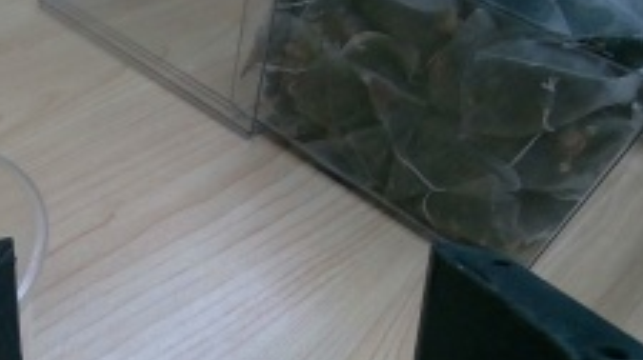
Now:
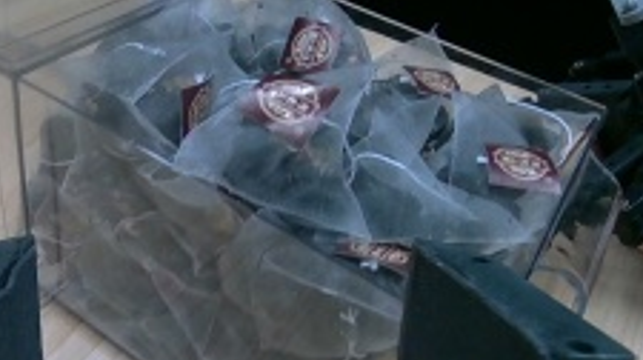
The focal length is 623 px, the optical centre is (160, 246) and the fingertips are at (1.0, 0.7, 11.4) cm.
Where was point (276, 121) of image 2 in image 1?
out of view
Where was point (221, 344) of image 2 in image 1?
[419, 147]
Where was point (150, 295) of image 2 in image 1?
[362, 109]
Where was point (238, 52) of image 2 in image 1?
out of view
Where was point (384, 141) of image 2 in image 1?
out of view
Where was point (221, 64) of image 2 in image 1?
out of view
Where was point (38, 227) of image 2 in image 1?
[265, 61]
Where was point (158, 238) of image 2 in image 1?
[378, 55]
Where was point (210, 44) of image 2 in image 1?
out of view
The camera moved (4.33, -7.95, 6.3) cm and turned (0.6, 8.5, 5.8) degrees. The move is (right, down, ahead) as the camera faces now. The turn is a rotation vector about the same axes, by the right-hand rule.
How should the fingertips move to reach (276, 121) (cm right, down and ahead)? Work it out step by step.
In image 1: out of view, so can't triangulate
Depth by eye: about 15.9 cm
Right of the camera = (x - centre x) * depth / focal length = (276 - 160) * 15.9 / 623 = 3.0 cm
Down from the camera = (y - centre y) * depth / focal length = (121 - 246) * 15.9 / 623 = -3.2 cm
Offset = (right, down, depth) - fingertips = (3.0, -3.2, 15.9) - (1.0, 0.7, 11.4) = (2.0, -3.9, 4.5) cm
Would closing now pinch that exact spot? no
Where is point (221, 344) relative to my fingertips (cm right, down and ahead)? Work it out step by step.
In image 1: (419, 147)
Lens distortion: small
With the camera's turn undone = (419, 147) rotated by (-0.6, -8.5, -5.8) degrees = (306, 138)
Parallax in y = 138 - 344 = -206 px
Pixels from centre = 138 - 246 = -108 px
Depth = (focal length * move down - pixels from centre * move ahead) / parallax = (623 * (-7.95) - (-108) * 6.3) / (-206) = (-4952.85 - (-680.4)) / (-206) = -4272.45 / (-206) = 20.7 cm
Right of the camera = (x - centre x) * depth / focal length = (221 - 160) * 20.7 / 623 = 2.0 cm
Down from the camera = (y - centre y) * depth / focal length = (344 - 246) * 20.7 / 623 = 3.3 cm
Offset = (right, down, depth) - fingertips = (2.0, 3.3, 20.7) - (1.0, 0.7, 11.4) = (1.0, 2.6, 9.3) cm
Would closing now pinch that exact spot? no
